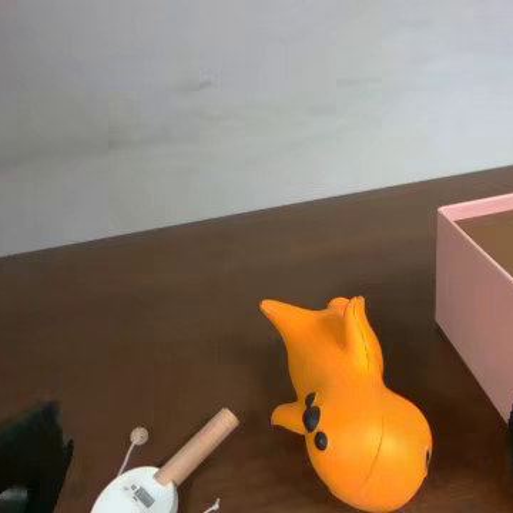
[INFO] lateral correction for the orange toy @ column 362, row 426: right
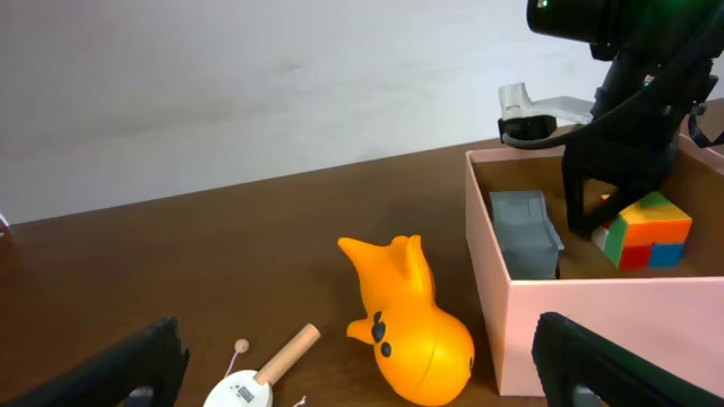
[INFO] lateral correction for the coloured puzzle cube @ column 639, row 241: right
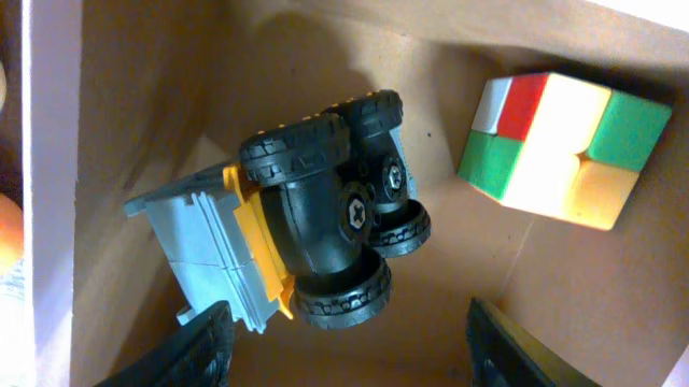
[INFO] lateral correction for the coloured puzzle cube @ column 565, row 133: right
